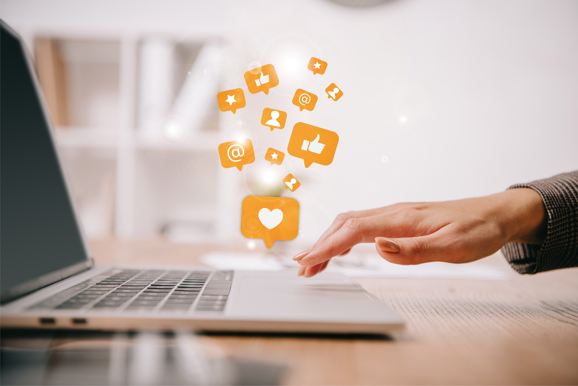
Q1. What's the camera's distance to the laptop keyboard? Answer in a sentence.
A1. The distance from the camera to the laptop keyboard comes out to 233 mm.

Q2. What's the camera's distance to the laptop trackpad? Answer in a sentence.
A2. The distance from the camera to the laptop trackpad comes out to 234 mm.

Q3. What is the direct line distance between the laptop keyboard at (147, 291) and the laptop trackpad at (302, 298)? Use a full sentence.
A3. The vector from the laptop keyboard at (147, 291) to the laptop trackpad at (302, 298) has a length of 95 mm.

